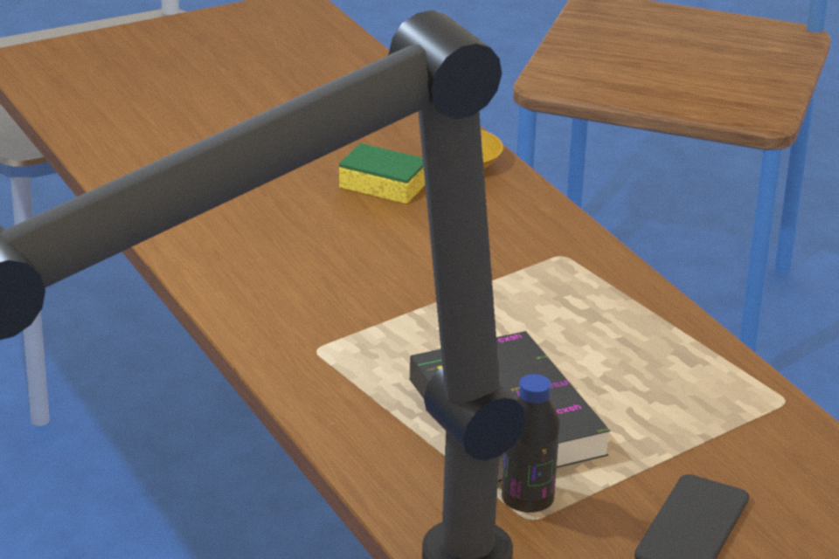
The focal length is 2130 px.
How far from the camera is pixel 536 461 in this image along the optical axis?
205.8cm

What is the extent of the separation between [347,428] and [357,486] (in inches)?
3.96

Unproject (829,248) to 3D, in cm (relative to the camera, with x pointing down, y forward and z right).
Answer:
(-5.5, 378.7, 73.0)

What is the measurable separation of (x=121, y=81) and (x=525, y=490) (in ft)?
3.479

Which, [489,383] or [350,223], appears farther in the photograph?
[350,223]

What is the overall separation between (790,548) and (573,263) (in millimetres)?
553

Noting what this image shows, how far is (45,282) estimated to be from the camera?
60.11 inches

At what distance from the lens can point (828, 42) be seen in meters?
3.446

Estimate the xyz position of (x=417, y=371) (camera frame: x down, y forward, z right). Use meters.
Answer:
(0.098, 2.254, -0.002)

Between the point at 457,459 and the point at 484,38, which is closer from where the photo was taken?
the point at 457,459

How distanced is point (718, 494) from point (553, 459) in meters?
0.176

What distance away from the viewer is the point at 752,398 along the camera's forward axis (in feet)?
7.445

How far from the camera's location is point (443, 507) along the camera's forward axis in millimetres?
1967

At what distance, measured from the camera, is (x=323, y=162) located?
2699 millimetres

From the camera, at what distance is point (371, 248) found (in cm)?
251.9

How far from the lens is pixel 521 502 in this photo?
208.5 cm
